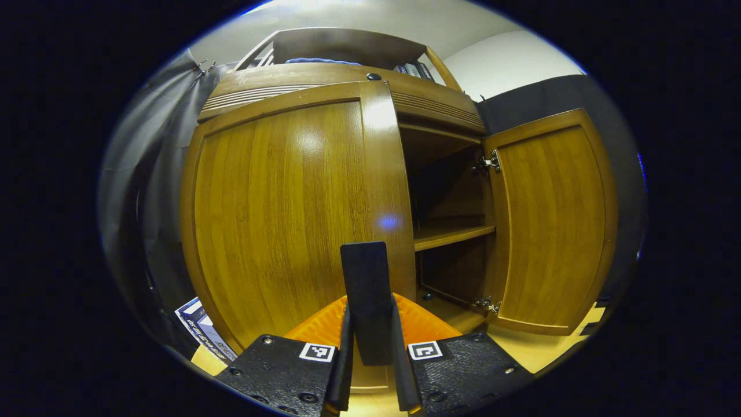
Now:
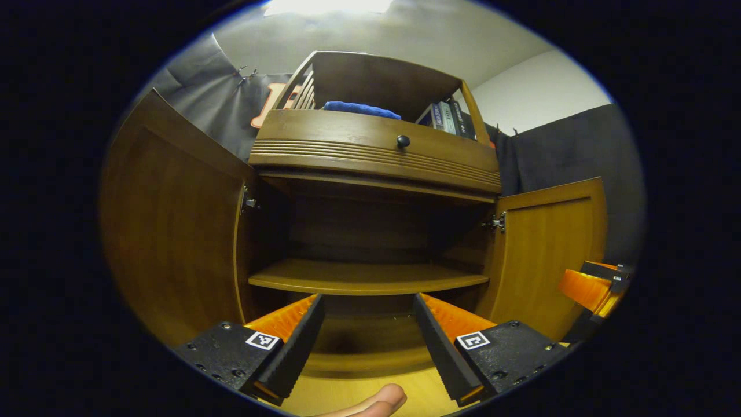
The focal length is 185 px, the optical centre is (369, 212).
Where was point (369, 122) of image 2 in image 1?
[334, 68]
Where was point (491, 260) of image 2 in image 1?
[493, 206]
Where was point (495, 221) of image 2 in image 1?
[487, 161]
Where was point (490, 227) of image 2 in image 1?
[482, 170]
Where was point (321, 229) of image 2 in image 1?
hidden
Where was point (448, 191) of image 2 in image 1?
[432, 129]
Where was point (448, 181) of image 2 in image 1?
[430, 117]
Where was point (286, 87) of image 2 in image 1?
[246, 56]
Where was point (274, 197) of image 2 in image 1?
hidden
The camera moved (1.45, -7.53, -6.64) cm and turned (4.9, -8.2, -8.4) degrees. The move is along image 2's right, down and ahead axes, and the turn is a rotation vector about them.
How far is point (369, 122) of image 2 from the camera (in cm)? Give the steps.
Match in image 1: (334, 68)
Lens distortion: too large to triangulate
Depth by eye ≈ 31.9 cm
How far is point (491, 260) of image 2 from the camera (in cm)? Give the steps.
Match in image 1: (493, 206)
Lens distortion: too large to triangulate
Depth by eye ≈ 35.5 cm
